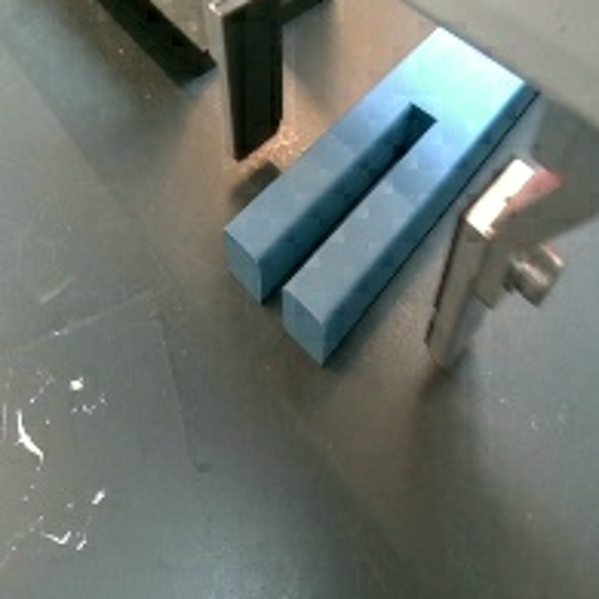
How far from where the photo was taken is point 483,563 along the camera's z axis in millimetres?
110

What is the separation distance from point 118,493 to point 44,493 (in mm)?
19

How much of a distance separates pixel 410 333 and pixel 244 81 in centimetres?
7.8

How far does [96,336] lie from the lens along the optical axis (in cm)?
14.3

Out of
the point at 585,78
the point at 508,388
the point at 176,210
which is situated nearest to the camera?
the point at 585,78

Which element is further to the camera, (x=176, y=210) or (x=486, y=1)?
(x=176, y=210)

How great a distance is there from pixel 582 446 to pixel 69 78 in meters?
0.214

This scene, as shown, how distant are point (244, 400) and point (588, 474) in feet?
0.298

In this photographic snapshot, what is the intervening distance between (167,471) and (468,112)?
0.430 ft

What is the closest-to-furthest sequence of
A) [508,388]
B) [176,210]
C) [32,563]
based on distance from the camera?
[32,563]
[508,388]
[176,210]

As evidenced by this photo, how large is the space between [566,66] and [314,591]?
0.301 ft

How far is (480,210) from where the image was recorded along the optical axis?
10.3cm

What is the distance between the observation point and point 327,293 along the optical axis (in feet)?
0.424

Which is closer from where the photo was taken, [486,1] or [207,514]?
[486,1]

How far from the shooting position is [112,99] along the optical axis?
19.7 centimetres

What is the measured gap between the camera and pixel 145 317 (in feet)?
0.477

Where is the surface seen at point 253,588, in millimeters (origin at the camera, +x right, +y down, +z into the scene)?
(-11, 50, 109)

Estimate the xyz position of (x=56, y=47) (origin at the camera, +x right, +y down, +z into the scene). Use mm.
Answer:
(-107, -83, 216)

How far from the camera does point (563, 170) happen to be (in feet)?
0.285

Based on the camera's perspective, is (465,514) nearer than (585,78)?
No

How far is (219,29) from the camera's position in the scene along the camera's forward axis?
14.0 centimetres

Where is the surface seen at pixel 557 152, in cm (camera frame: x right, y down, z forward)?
(4.7, -2.0, 8.7)

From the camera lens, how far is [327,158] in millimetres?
155
